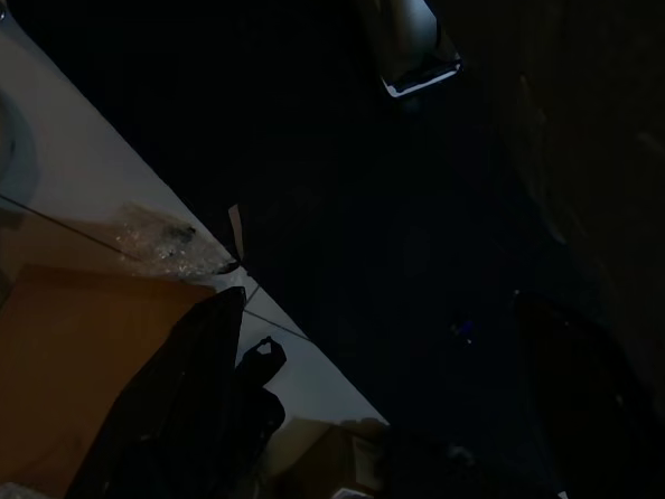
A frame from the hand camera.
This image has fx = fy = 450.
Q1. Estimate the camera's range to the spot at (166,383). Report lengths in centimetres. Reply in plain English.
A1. Its depth is about 7.6 cm.

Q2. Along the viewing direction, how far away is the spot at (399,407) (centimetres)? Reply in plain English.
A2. 96.3 cm, roughly.

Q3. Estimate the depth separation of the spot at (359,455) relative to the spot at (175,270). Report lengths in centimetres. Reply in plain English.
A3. 20.2 cm more distance.

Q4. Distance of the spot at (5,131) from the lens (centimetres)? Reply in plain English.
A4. The depth is 58.8 cm.

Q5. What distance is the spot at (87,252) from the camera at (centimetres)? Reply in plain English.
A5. That's 70.7 cm.

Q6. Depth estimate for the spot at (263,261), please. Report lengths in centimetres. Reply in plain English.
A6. Approximately 75.5 cm.

